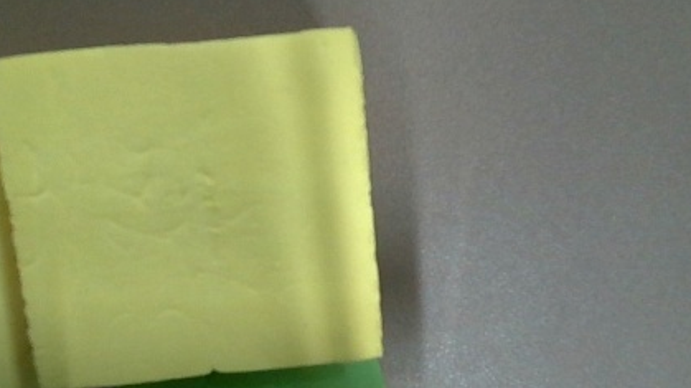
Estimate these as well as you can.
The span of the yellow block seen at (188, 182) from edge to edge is 62 mm.
